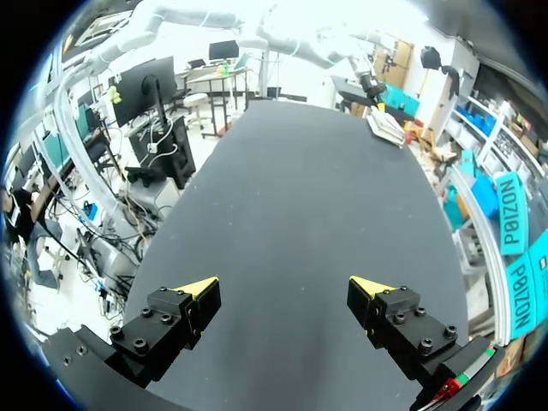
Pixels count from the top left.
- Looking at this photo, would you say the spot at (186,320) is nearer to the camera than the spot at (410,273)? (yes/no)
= Yes.
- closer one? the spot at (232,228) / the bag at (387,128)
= spot at (232,228)
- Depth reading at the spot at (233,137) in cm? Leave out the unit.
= 49.4
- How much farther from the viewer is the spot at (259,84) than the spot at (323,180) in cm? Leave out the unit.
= 121.8
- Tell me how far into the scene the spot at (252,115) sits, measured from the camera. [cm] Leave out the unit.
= 60.8
